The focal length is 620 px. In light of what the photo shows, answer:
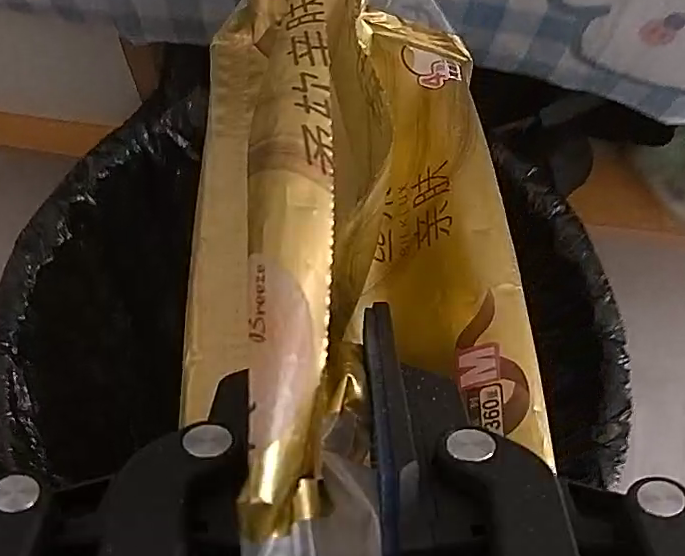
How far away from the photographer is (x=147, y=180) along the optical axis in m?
0.294

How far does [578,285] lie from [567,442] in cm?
7.2

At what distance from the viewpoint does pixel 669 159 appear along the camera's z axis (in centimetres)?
36.0

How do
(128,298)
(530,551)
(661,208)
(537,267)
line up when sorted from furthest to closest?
(661,208)
(128,298)
(537,267)
(530,551)

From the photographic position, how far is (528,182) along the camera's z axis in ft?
0.903

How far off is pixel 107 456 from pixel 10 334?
93 millimetres

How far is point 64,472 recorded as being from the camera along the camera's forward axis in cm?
25.8

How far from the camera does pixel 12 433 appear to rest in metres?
0.232

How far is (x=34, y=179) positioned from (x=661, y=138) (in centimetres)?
55.7

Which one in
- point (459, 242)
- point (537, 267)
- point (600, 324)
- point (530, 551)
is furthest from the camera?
point (537, 267)

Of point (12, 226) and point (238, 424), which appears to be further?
point (12, 226)

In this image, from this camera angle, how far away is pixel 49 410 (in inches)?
10.37

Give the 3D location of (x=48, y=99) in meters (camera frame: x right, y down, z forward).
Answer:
(-0.199, -0.114, 0.369)

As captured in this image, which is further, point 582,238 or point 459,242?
point 582,238

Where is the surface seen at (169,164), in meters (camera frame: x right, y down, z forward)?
(-0.086, -0.055, 0.294)

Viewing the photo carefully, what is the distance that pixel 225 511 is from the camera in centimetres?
7.6

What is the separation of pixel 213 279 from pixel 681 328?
0.523 metres

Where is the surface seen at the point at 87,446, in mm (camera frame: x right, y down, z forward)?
(-128, 90, 288)

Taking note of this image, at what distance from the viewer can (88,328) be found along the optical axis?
305 millimetres

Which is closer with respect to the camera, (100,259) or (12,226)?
(100,259)

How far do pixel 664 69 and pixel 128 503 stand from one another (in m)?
0.248

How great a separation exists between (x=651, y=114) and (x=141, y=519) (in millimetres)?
268

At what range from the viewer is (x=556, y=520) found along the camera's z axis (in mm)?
66
